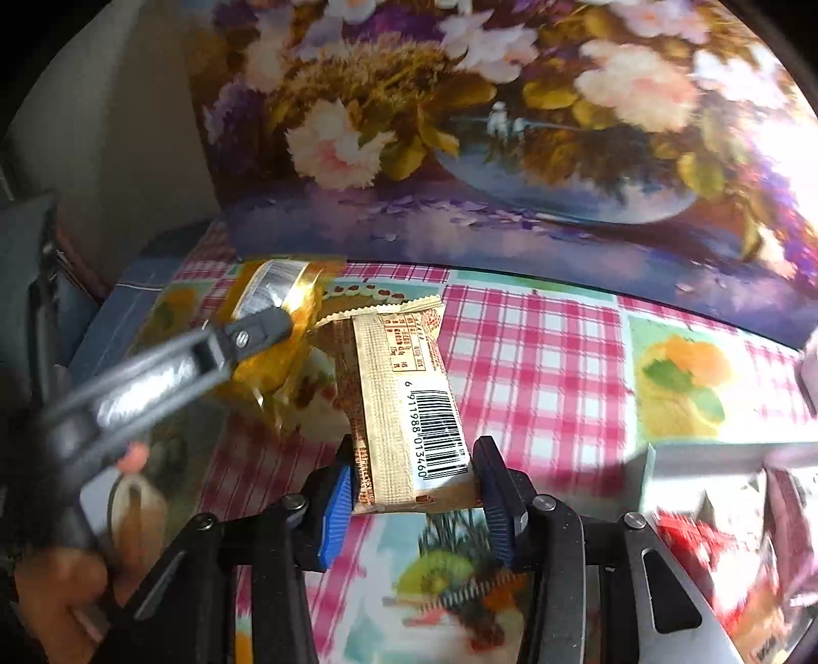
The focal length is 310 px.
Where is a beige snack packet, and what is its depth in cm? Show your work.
Position in the image: (413, 462)
Edges: (349, 419), (455, 400)
Size in the image = √((455 − 349)² + (419 − 400)²) = 108 px
Actual size ≈ 4.0 cm
Depth = focal length × actual size / size in the image = 310 × 4.0 / 108 = 11.5 cm
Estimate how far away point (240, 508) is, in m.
0.160
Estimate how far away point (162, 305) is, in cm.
30.2
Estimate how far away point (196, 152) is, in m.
0.303
